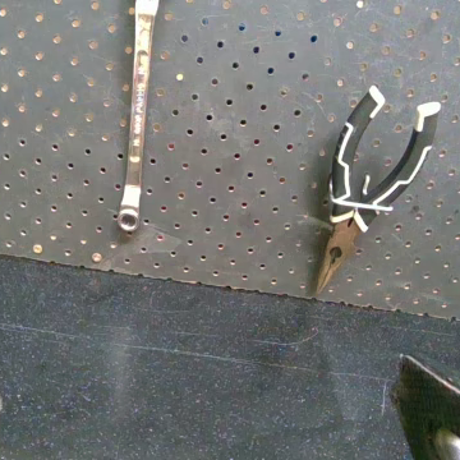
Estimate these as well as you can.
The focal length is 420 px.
I need to line up with the wrench at (133, 122). How far sideways? Report lengths in millimeters. No need to be exact. Format: JSON Count left as positive.
=> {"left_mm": 56}
So how far away from us is the wrench at (133, 122) in this picture? Report lengths in millimeters. No need to be exact. Format: JSON
=> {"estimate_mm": 310}
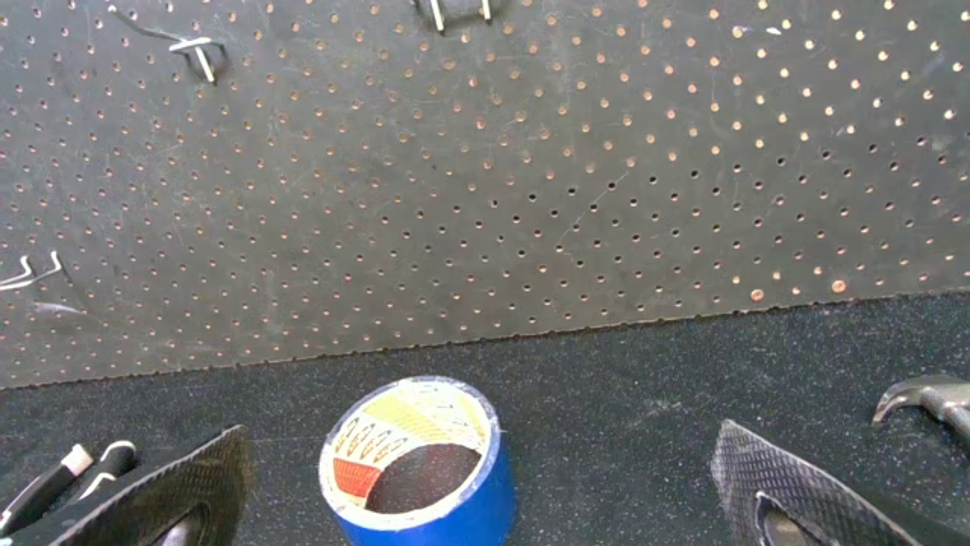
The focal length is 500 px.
I need to line up with the tape roll at (413, 464). How far sideways? Report lengths in millimeters. No need to be exact. Format: JSON Positive means left.
=> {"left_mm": 43}
So how far away from us is the tape roll at (413, 464) in this picture? Report lengths in millimeters. No need to be exact. Format: JSON
=> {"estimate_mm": 287}
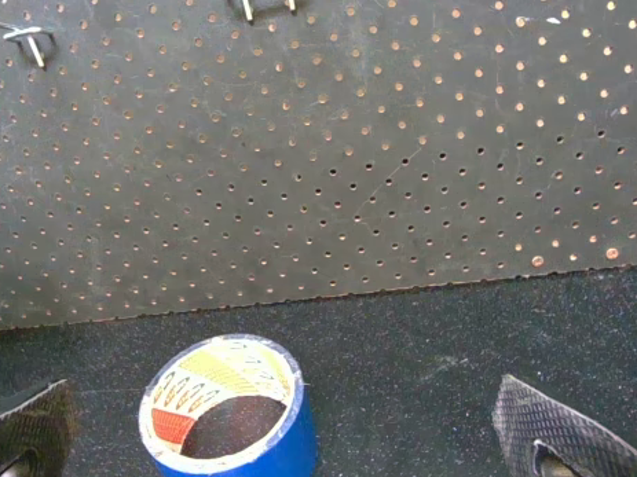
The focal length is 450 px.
I need to line up with the blue tape roll at (230, 406). How far sideways? Report lengths in millimeters. No need to be exact. Format: JSON Positive means left.
=> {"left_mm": 38}
So how far away from us is the blue tape roll at (230, 406) in this picture? Report lengths in millimeters. No need to be exact. Format: JSON
=> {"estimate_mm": 292}
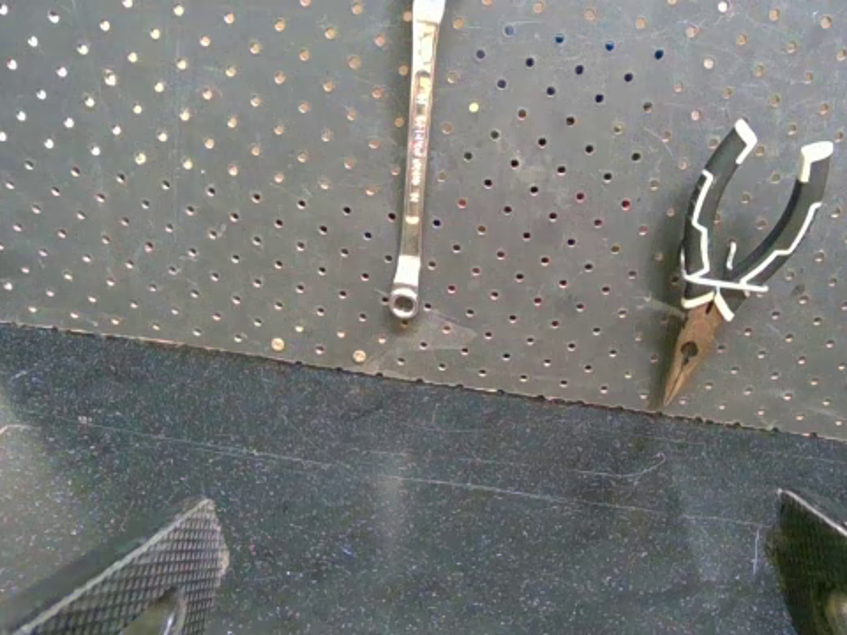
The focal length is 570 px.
I need to line up with the silver wrench at (412, 159). How far sideways? Report lengths in millimeters. No need to be exact. Format: JSON Use signs: + is left.
=> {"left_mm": 54}
So how far away from us is the silver wrench at (412, 159) in this picture? Report lengths in millimeters. No need to be exact. Format: JSON
=> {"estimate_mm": 308}
